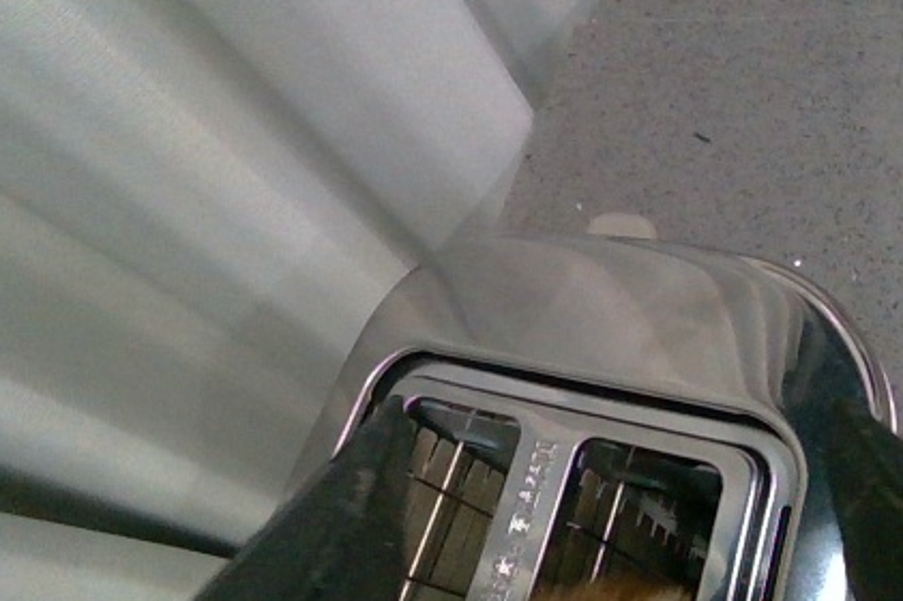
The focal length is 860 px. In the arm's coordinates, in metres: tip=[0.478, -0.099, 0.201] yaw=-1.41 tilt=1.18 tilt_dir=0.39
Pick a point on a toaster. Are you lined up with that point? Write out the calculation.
Toaster: at (618, 400)
Going straight down, the gripper lands at: (798, 582)
Gap right in the picture ≈ -0.037 m
Gap up in the picture ≈ 0.047 m
Picture right, in the arm's axes = (cos(yaw), sin(yaw)) = (cos(-1.41), sin(-1.41)) = (0.160, -0.987)
Picture up, in the arm's axes = (-sin(yaw), cos(yaw)) = (0.987, 0.160)
Move = gap right · picture right + gap up · picture up = -0.037 · (0.160, -0.987) + 0.047 · (0.987, 0.160) = (0.040, 0.044) m
New position = tip + move = (0.478, -0.099) + (0.040, 0.044) = (0.518, -0.055) m
Length of the move = √(0.040² + 0.044²) = 0.059 m
Lined up (within 0.02 m)? 0.059 ≥ 0.02, so no
